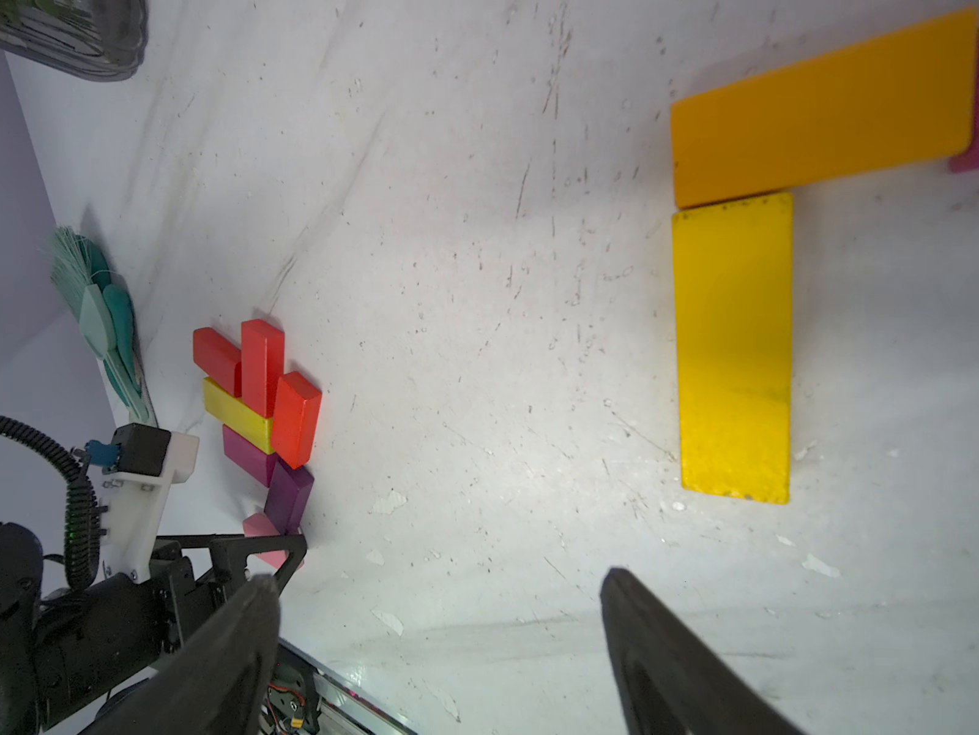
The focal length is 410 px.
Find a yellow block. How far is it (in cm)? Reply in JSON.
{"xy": [734, 350], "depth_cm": 13.0}
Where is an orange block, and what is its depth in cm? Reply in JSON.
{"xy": [822, 109], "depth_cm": 10.7}
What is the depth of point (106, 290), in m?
0.418
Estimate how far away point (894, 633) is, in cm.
13.5
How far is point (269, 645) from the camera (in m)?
0.093
